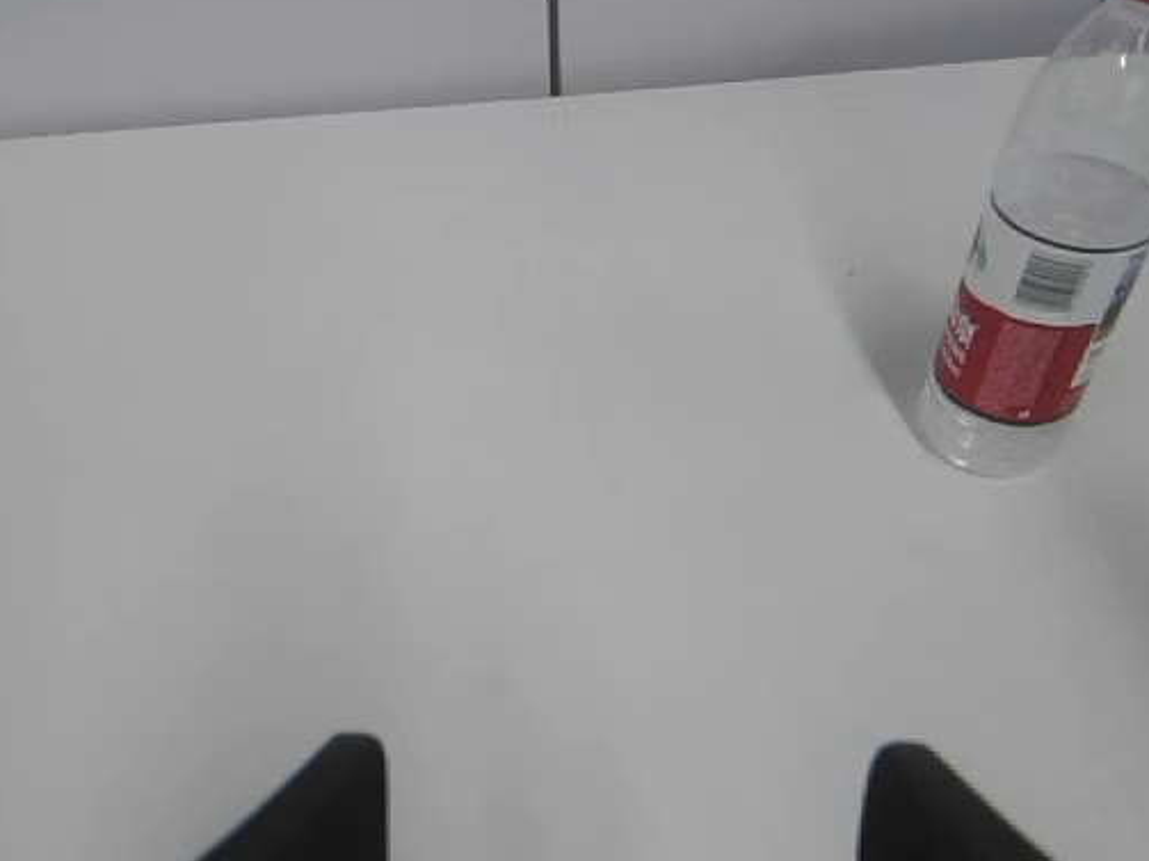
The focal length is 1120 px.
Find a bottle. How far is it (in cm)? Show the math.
Position in the image: (1088, 172)
Opposite edges: (992, 190), (1148, 250)
Apparent span = √((1148 − 992)² + (250 − 190)²) = 167 px
Physical span ≈ 5.1 cm
Depth = focal length × physical span ÷ apparent span = 1120 × 5.1 ÷ 167 = 34.2 cm
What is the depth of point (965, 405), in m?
0.41
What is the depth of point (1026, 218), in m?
0.35
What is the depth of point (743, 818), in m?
0.34
